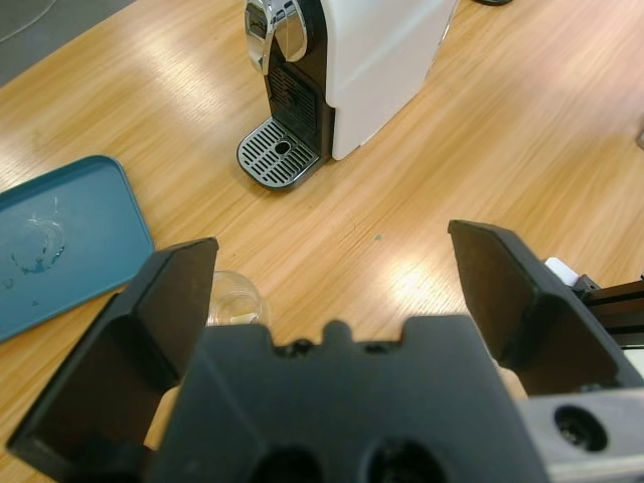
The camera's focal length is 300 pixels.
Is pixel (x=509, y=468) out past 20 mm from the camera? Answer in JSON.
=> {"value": true}
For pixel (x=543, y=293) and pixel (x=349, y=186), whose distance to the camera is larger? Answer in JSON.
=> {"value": "pixel (x=349, y=186)"}
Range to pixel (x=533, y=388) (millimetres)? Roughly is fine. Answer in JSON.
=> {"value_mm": 78}
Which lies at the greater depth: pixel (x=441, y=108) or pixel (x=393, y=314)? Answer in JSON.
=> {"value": "pixel (x=441, y=108)"}
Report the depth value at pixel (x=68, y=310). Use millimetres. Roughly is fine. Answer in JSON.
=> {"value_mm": 320}
